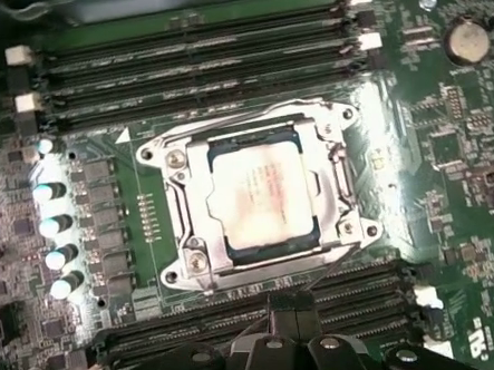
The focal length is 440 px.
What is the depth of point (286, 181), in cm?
19.7
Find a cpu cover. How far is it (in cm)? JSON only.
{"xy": [327, 183], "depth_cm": 20.0}
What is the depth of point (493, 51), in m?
0.221
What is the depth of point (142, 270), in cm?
19.6
